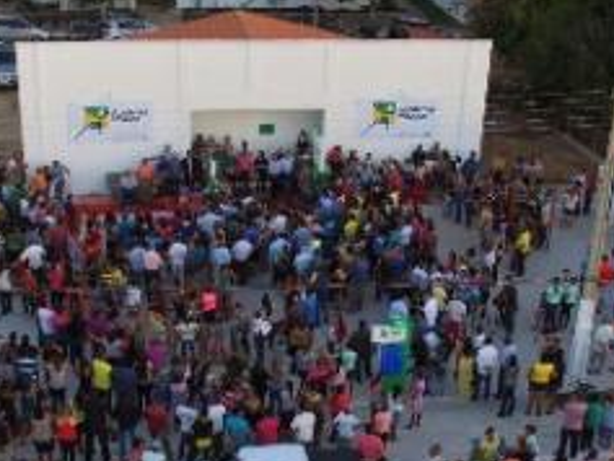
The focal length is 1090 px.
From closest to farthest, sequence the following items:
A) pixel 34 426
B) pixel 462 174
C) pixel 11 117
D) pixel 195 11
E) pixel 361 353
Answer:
pixel 34 426, pixel 361 353, pixel 462 174, pixel 11 117, pixel 195 11

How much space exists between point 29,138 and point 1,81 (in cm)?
1149

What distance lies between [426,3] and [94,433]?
45.0m

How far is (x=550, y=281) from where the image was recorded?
71.3 ft

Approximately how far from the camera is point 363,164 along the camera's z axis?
27.1m

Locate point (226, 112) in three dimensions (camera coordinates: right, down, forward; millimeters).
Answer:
(-2092, -3038, 28309)

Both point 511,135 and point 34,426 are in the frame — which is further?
point 511,135

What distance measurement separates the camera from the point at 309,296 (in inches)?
767

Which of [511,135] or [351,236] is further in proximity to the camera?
[511,135]

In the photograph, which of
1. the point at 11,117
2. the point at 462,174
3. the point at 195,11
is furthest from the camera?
the point at 195,11

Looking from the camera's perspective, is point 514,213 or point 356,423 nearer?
point 356,423

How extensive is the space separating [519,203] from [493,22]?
1635 cm

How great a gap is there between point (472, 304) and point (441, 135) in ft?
29.5

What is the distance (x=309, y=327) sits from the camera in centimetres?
1912

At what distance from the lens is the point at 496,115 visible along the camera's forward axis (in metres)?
36.7

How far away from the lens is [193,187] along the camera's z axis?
26.3 m

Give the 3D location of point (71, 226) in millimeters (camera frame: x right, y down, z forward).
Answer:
(-4886, -84, 22330)

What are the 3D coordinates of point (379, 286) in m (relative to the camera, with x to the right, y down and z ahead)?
(1.39, 1.09, 21.25)

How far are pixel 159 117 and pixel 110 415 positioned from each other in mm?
12230

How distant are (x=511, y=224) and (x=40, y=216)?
1000cm

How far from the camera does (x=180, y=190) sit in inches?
1026

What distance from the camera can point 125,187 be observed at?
26296mm

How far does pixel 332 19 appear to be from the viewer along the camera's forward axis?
56029mm
